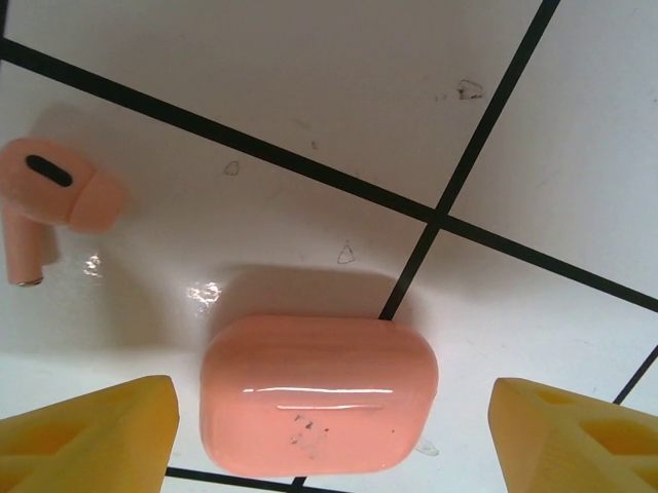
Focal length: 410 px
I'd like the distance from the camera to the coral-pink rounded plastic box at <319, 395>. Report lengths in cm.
9.3cm

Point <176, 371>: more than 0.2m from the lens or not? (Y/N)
N

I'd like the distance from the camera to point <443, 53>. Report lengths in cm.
8.8cm

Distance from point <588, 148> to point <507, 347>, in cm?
6.1cm

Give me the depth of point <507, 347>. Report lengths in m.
0.125m

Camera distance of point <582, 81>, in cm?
9.6cm

